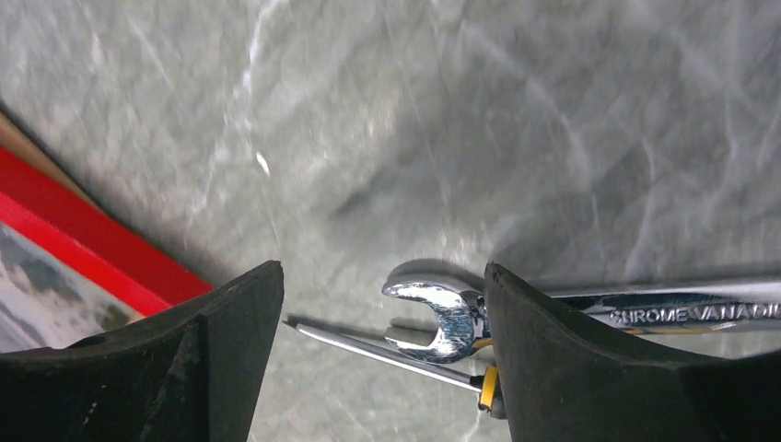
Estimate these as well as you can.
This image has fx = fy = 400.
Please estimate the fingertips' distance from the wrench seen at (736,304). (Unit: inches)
approx. 4.6 inches

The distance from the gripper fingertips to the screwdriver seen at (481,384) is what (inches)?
approx. 2.9 inches

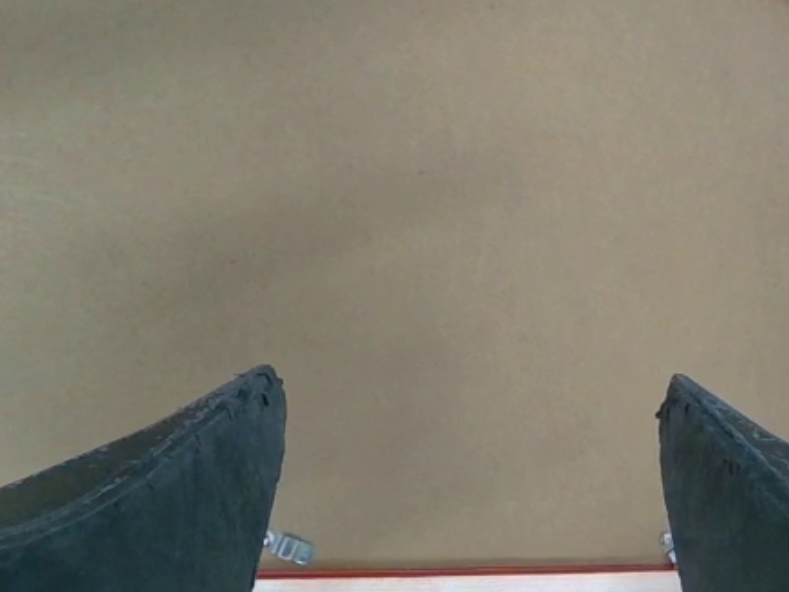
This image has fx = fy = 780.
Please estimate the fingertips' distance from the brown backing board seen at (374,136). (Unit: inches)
approx. 7.4 inches

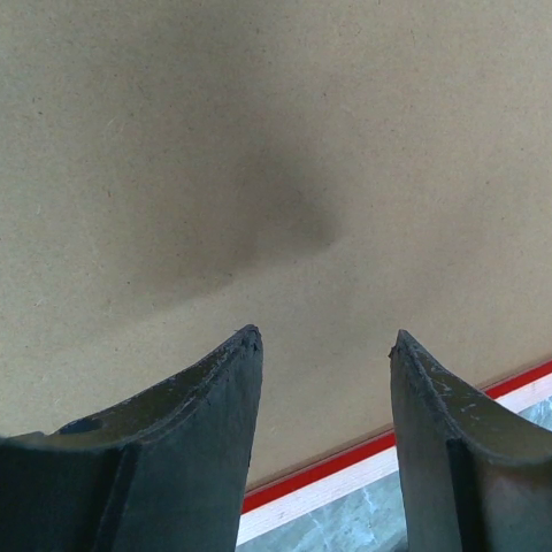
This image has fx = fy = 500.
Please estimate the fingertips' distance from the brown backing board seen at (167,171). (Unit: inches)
approx. 2.7 inches

